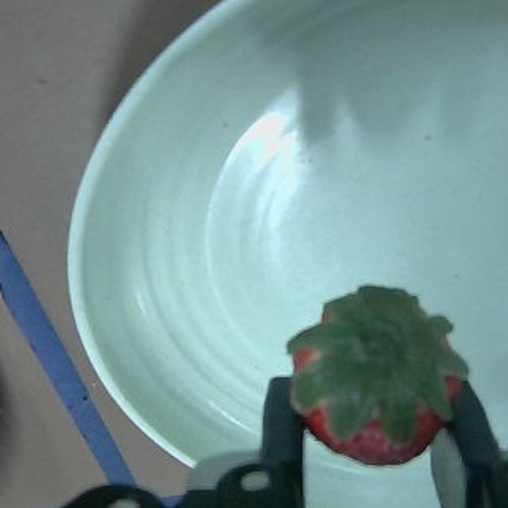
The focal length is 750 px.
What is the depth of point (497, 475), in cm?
11.2
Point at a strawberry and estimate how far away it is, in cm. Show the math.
Pixel: (378, 375)
Endpoints: (322, 319), (436, 433)
Size in pixels = √((436 - 322)² + (433 - 319)²) = 161 px
Physical size ≈ 3.0 cm
Distance from the camera = focal length · physical size / size in pixels = 750 · 3.0 / 161 = 14.0 cm
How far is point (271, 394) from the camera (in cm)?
14.4
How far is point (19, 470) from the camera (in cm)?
26.9
